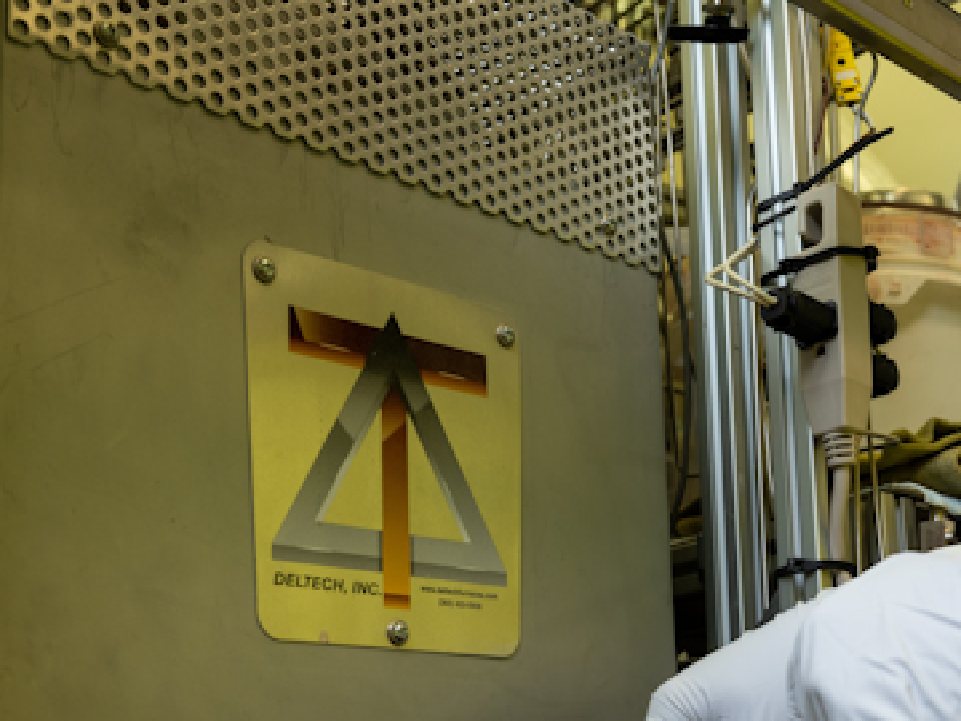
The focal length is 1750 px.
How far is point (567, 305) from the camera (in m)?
1.098
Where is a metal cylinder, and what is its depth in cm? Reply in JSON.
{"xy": [724, 417], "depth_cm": 118.7}
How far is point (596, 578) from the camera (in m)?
1.080
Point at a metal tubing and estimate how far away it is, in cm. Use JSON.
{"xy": [796, 460], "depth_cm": 115.2}
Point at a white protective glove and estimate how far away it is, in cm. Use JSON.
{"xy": [922, 695], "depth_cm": 78.6}
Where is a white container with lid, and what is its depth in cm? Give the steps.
Position in the image: (938, 311)
Edges: (922, 196), (954, 420)
Size in pixels = √((954 - 922)² + (420 - 196)²) = 226 px
True size ≈ 19.1 cm
Depth = focal length × true size / size in pixels = 1750 × 19.1 / 226 = 147.9 cm
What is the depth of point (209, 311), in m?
0.913
